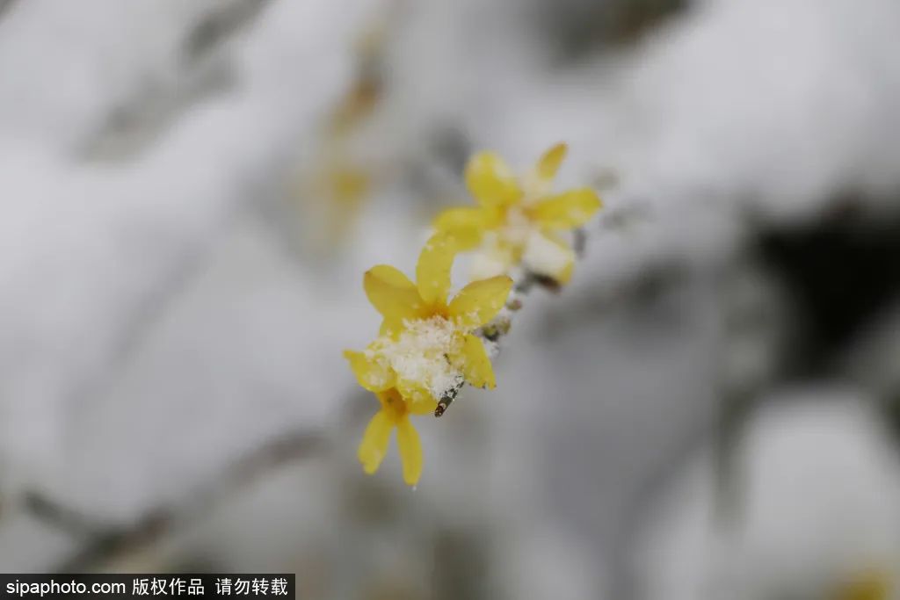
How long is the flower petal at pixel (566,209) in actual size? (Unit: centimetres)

1.1 centimetres.

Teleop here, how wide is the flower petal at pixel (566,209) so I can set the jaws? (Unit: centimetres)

0.5 centimetres.

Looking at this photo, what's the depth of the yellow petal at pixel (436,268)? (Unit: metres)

0.097 metres.

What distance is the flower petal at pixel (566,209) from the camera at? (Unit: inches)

4.5 inches.

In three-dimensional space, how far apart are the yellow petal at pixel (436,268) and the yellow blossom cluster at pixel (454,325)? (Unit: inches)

0.3 inches.

